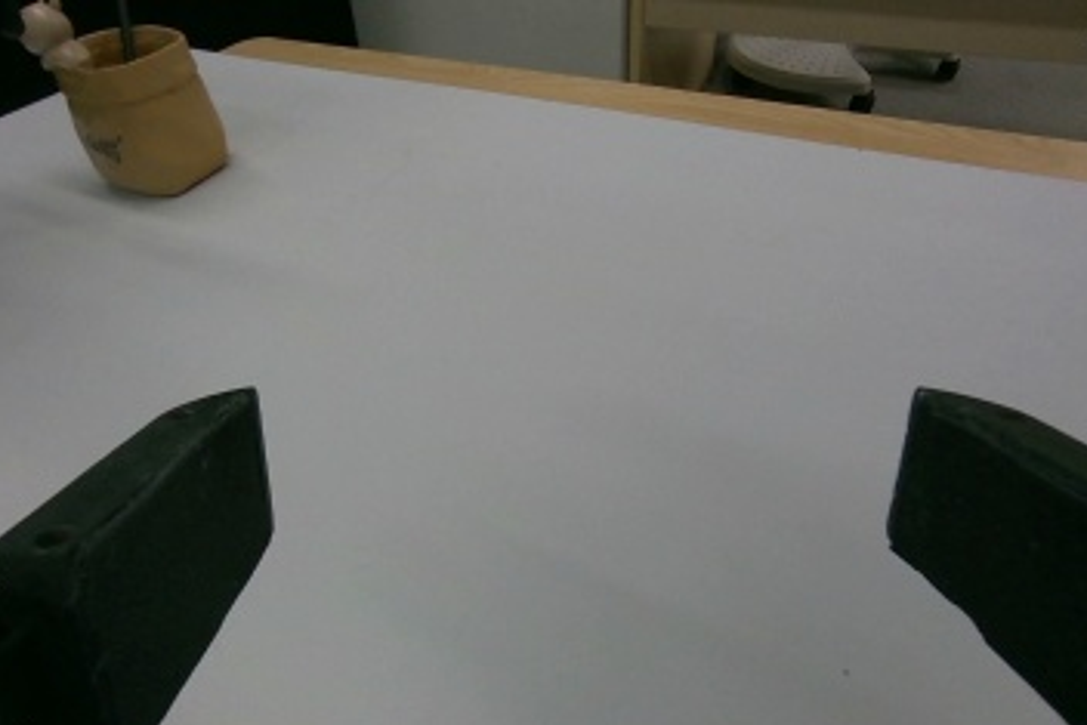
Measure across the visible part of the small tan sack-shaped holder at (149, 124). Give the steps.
Actual size ≈ 7.3 cm
Edge pixels: (82, 136), (201, 84)
Size in pixels = sqrt((201 - 82)^2 + (136 - 84)^2) = 130 px
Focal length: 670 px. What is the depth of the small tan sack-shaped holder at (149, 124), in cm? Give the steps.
Distance from the camera = focal length * actual size / size in pixels = 670 * 7.3 / 130 = 37.6 cm
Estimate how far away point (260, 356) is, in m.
0.290
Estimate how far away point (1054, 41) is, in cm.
111.8
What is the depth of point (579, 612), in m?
0.195
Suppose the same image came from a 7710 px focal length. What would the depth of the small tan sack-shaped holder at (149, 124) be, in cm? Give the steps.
Distance from the camera = focal length * actual size / size in pixels = 7710 * 7.3 / 130 = 432.9 cm
